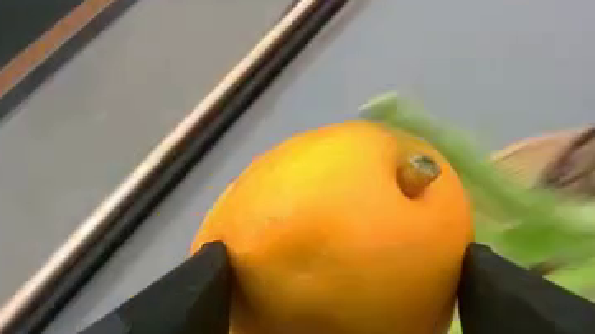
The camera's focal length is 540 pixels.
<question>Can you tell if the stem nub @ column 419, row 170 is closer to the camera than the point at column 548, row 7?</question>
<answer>yep</answer>
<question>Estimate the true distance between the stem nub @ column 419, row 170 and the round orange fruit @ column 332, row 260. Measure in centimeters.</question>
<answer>2.2</answer>
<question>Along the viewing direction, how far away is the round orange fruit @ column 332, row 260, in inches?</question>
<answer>3.6</answer>
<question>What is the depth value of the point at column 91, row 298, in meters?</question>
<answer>0.397</answer>
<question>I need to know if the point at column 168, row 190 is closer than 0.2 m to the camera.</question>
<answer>nope</answer>
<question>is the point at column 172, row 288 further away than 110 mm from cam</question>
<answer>nope</answer>
